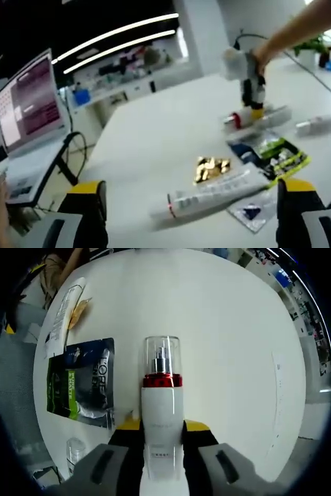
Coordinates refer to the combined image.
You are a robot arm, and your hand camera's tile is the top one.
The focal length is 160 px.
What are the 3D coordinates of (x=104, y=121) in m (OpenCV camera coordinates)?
(-1.236, -0.039, 2.959)

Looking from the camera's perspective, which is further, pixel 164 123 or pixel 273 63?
pixel 273 63

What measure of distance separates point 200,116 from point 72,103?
2587 millimetres

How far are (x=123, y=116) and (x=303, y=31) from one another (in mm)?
834

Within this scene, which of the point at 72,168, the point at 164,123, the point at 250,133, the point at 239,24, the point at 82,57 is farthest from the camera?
the point at 82,57

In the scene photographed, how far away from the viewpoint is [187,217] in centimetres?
20.6

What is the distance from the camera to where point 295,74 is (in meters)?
0.603

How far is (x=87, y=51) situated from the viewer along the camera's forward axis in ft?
13.623

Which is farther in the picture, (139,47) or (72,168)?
(139,47)

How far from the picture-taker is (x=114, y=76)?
3895 mm

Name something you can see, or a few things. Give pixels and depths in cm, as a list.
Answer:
- white tube [212, 193]: 20.4 cm

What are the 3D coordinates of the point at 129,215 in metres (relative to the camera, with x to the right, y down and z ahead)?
(-0.070, 0.162, 0.241)

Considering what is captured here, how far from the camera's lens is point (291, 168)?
0.194m

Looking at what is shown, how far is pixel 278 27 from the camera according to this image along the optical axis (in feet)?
5.420

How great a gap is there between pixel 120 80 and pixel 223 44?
2.638 meters

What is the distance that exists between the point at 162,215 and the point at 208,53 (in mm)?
2829

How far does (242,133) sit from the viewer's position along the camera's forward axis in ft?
1.126

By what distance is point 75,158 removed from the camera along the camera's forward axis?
2.433 m
